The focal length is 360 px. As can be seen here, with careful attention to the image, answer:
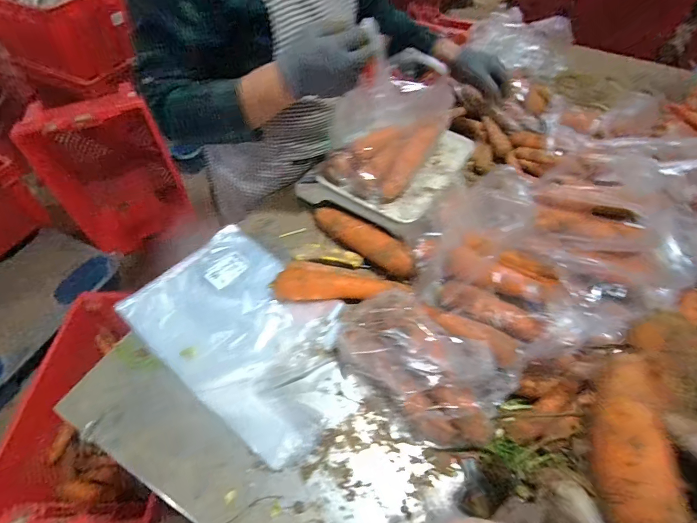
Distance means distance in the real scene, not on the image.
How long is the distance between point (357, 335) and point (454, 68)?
583 mm

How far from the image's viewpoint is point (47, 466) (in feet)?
3.264

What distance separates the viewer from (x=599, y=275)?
1.477 feet

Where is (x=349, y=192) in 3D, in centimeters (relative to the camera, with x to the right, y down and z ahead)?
(0.1, -11.9, 62.6)

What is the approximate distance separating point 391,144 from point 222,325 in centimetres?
43.5

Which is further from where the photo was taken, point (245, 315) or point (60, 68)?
point (60, 68)

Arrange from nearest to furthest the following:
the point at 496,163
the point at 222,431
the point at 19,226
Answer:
the point at 222,431 < the point at 496,163 < the point at 19,226

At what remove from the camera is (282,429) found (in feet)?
1.589

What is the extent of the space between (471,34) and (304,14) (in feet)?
2.254

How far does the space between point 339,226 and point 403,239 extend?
0.128 meters

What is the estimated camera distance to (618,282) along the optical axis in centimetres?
43.8

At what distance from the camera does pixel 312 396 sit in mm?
519

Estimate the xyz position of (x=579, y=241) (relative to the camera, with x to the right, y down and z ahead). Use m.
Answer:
(0.301, -0.026, 0.467)

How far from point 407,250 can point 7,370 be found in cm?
147.5

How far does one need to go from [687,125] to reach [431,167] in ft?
2.291

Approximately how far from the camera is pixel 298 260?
2.109 feet

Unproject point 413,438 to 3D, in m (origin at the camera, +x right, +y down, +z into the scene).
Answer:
(0.088, 0.237, 0.482)

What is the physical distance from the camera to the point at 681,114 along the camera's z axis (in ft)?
2.913

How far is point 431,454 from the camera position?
478 millimetres

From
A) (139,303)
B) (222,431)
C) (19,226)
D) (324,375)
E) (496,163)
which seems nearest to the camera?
(222,431)

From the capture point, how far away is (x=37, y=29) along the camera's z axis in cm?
152.6

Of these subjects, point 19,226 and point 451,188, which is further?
point 19,226
